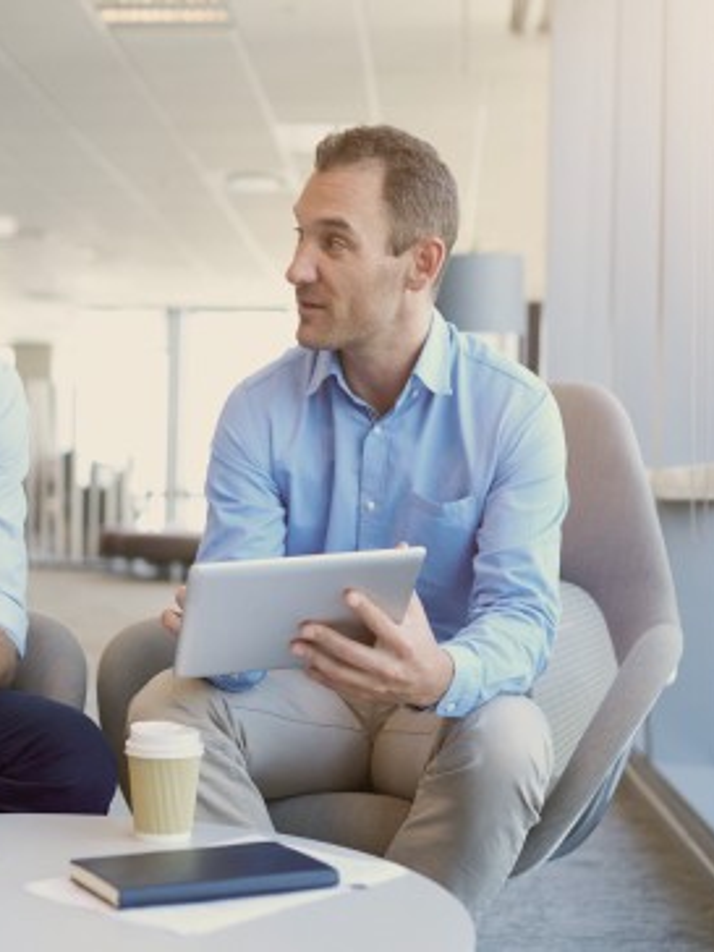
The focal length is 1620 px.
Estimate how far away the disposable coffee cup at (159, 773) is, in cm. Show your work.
Edge pixels: (167, 721), (154, 839)
Real size ≈ 9.9 cm
Size in pixels = sqrt((167 - 154)^2 + (839 - 721)^2) = 119 px
Distance = focal length * real size / size in pixels = 1620 * 9.9 / 119 = 134.8 cm
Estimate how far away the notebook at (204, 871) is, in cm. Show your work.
Edge pixels: (80, 887), (324, 861)
Real size ≈ 17.9 cm
Size in pixels = sqrt((324 - 80)^2 + (887 - 861)^2) = 245 px
Distance = focal length * real size / size in pixels = 1620 * 17.9 / 245 = 118.4 cm
